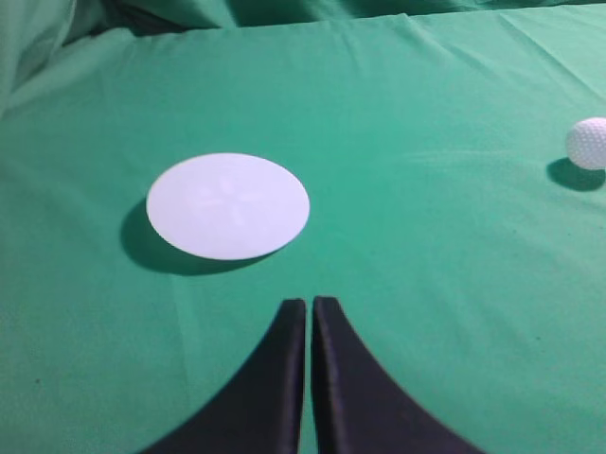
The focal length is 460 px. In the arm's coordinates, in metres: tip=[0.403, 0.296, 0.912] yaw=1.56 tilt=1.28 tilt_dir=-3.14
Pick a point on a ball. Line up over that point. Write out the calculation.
Ball: pixel (585, 141)
Going straight down, the gripper lands: below the picture
Gap right in the picture ~ 0.200 m
Gap up in the picture ~ 0.229 m
Picture right, in the arm's axes = (cos(yaw), sin(yaw)) = (cos(1.56), sin(1.56)) = (0.011, 1.000)
Picture up, in the arm's axes = (-sin(yaw), cos(yaw)) = (-1.000, 0.011)
Move = gap right * picture right + gap up * picture up = 0.200 * (0.011, 1.000) + 0.229 * (-1.000, 0.011) = (-0.227, 0.203) m
New position = tip + move = (0.403, 0.296) + (-0.227, 0.203) = (0.176, 0.499) m
Length of the move = sqrt((-0.227)**2 + 0.203**2) = 0.305 m
Lined up to begin with (within 0.02 m)? 0.305 >= 0.02, so no
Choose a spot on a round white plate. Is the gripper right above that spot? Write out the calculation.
Round white plate: pixel (222, 205)
Going straight down, the gripper lands: below the picture
Gap right in the picture ~ -0.068 m
Gap up in the picture ~ 0.194 m
Picture right, in the arm's axes = (cos(yaw), sin(yaw)) = (cos(1.56), sin(1.56)) = (0.011, 1.000)
Picture up, in the arm's axes = (-sin(yaw), cos(yaw)) = (-1.000, 0.011)
Move = gap right * picture right + gap up * picture up = -0.068 * (0.011, 1.000) + 0.194 * (-1.000, 0.011) = (-0.195, -0.066) m
New position = tip + move = (0.403, 0.296) + (-0.195, -0.066) = (0.208, 0.230) m
Length of the move = sqrt((-0.195)**2 + (-0.066)**2) = 0.206 m
Lined up (within 0.02 m)? 0.206 >= 0.02, so no
